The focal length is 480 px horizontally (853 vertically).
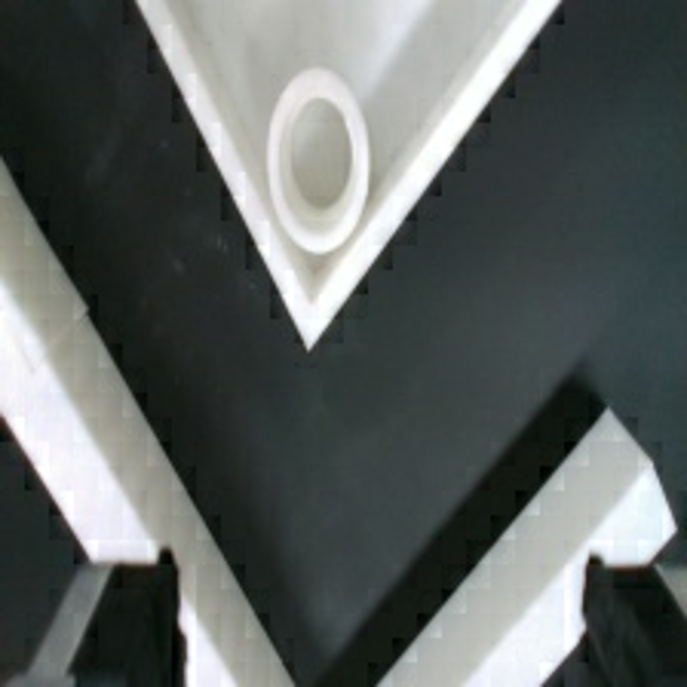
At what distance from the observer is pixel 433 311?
192 mm

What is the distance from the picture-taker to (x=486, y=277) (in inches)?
7.51

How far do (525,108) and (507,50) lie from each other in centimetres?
4.3

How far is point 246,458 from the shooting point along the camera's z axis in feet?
0.655

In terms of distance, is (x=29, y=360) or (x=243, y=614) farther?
(x=243, y=614)

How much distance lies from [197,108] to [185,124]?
39 mm

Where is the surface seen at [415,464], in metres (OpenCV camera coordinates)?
(0.028, 0.030, 0.203)

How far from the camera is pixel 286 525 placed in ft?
0.675

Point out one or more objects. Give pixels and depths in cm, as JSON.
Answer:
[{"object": "round socket", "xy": [320, 154], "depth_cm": 17.8}]

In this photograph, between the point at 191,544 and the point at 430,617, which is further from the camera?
the point at 430,617

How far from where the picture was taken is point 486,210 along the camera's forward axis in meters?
0.186

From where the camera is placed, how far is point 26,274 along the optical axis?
16.6 cm

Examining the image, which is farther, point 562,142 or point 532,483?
point 532,483

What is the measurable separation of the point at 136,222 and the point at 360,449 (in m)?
0.100

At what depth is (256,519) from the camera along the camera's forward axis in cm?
20.4

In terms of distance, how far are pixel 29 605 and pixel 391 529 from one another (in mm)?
157

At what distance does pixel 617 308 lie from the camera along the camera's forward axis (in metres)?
0.195

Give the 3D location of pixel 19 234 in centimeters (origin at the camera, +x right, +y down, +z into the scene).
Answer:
(-11.5, -2.0, 16.9)
